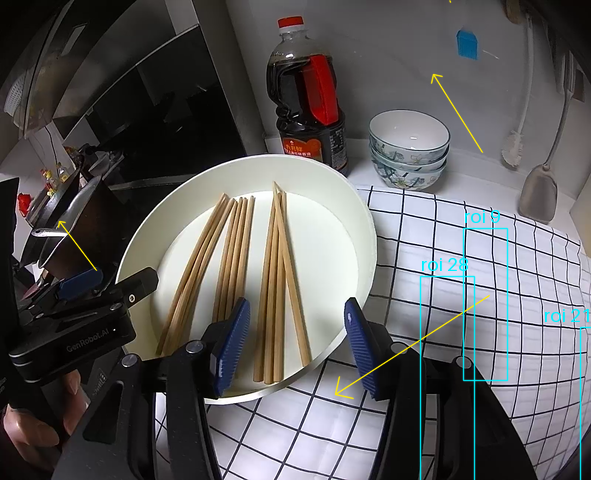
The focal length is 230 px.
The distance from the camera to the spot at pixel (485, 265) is 219 mm.
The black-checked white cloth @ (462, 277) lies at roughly 220 mm from the camera.
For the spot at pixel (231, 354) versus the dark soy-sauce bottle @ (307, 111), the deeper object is the dark soy-sauce bottle @ (307, 111).
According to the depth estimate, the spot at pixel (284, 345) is 197 mm from the camera.
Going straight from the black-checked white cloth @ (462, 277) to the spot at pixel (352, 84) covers 324 mm.
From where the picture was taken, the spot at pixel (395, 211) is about 280 mm away.
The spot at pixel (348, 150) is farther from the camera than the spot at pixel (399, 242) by 113 mm.
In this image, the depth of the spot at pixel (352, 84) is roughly 283 mm.
